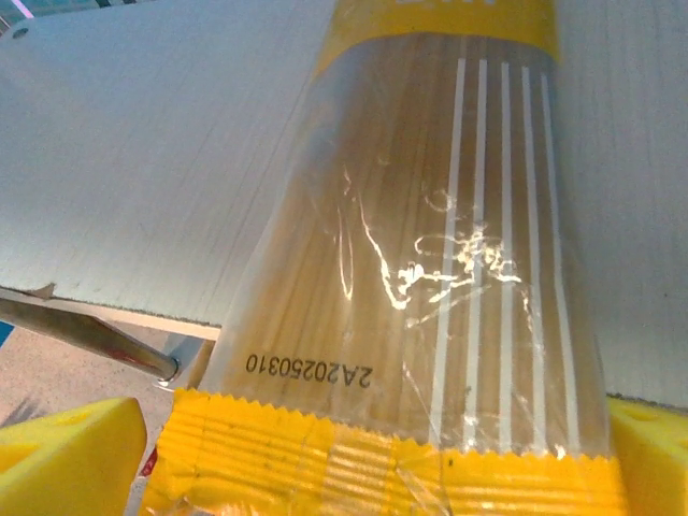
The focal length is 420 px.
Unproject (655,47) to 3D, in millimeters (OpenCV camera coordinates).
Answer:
(101, -70, 136)

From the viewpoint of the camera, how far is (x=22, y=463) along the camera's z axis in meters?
0.06

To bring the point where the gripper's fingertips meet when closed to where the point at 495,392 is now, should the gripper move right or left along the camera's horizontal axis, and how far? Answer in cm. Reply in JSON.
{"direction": "right", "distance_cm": 2.5}

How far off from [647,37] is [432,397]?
0.480 ft

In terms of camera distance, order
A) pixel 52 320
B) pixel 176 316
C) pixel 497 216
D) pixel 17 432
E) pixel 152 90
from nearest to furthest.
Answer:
pixel 17 432, pixel 497 216, pixel 176 316, pixel 152 90, pixel 52 320

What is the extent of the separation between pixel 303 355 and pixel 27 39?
0.33 meters

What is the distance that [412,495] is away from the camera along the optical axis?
6.9 cm

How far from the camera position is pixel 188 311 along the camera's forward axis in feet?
0.44

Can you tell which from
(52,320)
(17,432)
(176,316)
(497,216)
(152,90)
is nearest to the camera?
(17,432)

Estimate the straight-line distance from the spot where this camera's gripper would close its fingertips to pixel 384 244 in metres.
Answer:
0.04

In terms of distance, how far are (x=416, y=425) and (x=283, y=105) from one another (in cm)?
14.3

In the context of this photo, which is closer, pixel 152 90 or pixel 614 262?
pixel 614 262

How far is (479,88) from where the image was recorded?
4.46 inches

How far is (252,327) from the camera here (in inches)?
3.56

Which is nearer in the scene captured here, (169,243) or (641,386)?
(641,386)

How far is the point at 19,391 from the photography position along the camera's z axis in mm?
574

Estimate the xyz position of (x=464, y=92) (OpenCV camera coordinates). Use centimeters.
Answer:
(3.2, -4.6, 11.3)

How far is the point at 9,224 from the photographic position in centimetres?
18.3

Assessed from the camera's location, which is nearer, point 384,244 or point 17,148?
point 384,244

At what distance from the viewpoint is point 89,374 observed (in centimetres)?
55.8

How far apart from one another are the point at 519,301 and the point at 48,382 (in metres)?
0.68

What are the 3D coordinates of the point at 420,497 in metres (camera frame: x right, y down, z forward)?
(0.012, 0.038, 0.068)

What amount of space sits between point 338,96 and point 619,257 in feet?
0.29

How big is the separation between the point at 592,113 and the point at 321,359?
115mm

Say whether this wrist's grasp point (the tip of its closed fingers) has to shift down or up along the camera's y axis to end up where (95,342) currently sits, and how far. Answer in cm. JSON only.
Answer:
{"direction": "down", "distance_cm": 3.5}

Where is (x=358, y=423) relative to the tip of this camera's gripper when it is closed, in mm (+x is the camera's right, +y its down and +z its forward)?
(1, -6, -19)

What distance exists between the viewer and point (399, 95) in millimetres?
116
